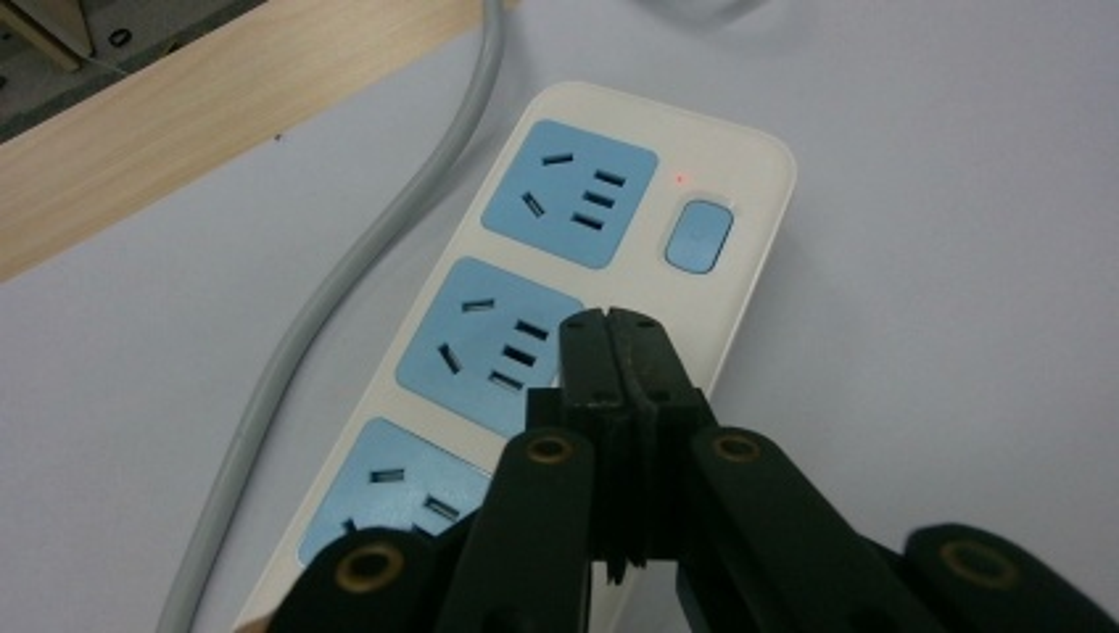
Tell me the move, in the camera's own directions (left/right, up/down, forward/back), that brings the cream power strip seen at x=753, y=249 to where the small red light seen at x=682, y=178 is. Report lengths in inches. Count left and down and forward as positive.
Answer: [0.6, -0.7, 0.3]
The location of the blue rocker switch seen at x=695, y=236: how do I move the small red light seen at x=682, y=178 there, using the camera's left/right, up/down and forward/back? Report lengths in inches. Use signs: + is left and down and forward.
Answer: [-0.1, 0.6, -0.2]
